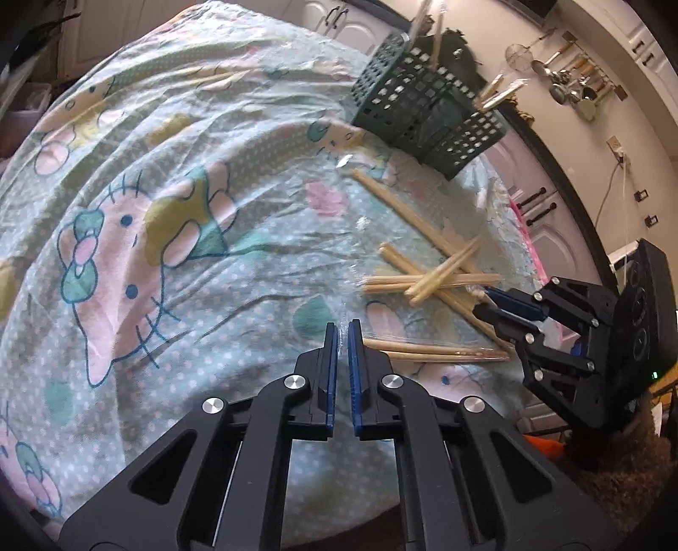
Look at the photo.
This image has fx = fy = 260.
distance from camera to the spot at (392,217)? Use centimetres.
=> Approx. 21.0 centimetres
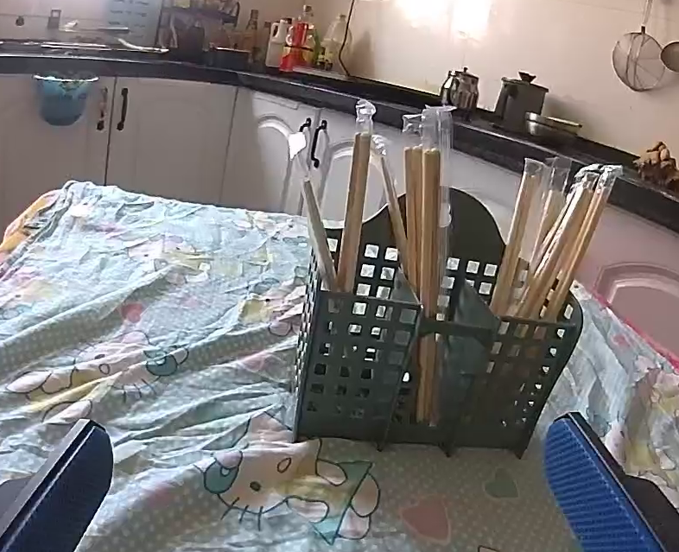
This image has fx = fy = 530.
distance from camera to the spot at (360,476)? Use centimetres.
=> Approx. 30.7 centimetres
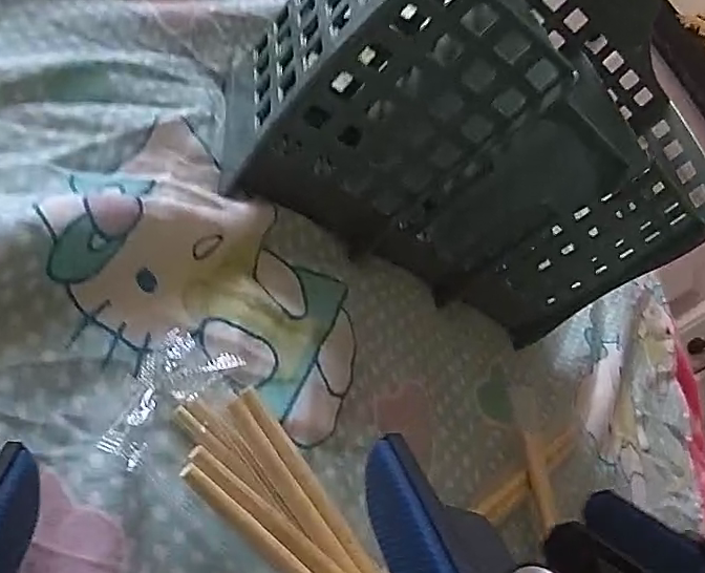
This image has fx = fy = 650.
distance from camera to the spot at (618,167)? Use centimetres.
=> Approx. 21.6 centimetres
